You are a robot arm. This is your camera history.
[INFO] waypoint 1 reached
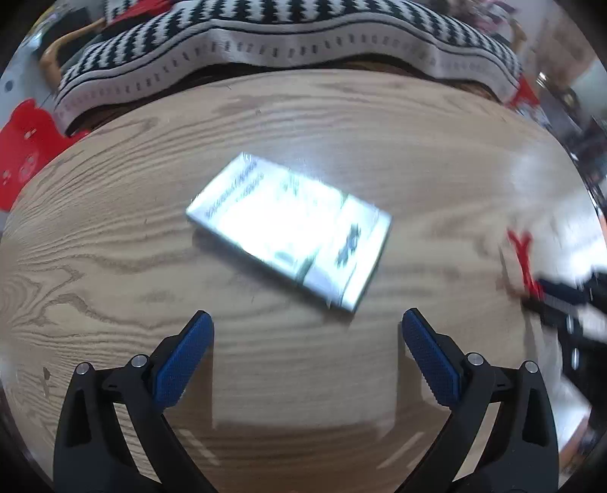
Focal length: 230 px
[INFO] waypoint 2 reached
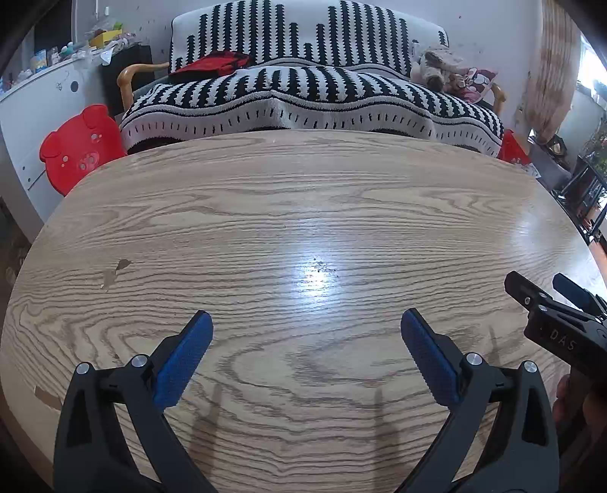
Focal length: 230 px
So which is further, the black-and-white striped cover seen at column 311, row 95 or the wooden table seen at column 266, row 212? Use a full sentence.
In this photo, of the black-and-white striped cover seen at column 311, row 95 and the wooden table seen at column 266, row 212, the more distant one is the black-and-white striped cover.
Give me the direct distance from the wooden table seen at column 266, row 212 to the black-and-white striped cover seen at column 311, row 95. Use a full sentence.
Going straight from the wooden table seen at column 266, row 212 to the black-and-white striped cover seen at column 311, row 95 covers 61.0 cm.
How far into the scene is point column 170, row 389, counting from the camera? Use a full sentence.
Along the camera's viewing axis, point column 170, row 389 is 6.1 cm out.
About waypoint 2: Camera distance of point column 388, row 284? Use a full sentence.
The camera's distance to point column 388, row 284 comes out to 18.5 cm.
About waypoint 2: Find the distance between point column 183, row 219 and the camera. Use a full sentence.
The distance from the camera to point column 183, row 219 is 22.9 cm.
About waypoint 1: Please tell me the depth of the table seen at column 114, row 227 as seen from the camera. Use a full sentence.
Measured from the camera, the table seen at column 114, row 227 is 13.5 cm away.
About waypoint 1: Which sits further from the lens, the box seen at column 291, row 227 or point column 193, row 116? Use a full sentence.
Comparing how far point column 193, row 116 and the box seen at column 291, row 227 are from the camera, the farther is point column 193, row 116.
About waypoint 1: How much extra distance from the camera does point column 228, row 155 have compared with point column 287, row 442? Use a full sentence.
The extra depth of point column 228, row 155 over point column 287, row 442 is 5.9 cm.
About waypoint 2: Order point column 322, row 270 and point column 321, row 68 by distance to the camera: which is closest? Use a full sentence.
Of point column 321, row 68 and point column 322, row 270, the one nearer the lens is point column 322, row 270.
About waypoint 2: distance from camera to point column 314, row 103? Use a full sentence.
From where the picture was taken, point column 314, row 103 is about 65.3 cm away.
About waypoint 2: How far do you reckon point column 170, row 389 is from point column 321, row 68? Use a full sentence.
The straight-line distance between point column 170, row 389 and point column 321, row 68 is 110.2 cm.
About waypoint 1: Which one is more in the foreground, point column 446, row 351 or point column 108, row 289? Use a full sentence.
Of point column 446, row 351 and point column 108, row 289, the shallower in depth is point column 446, row 351.
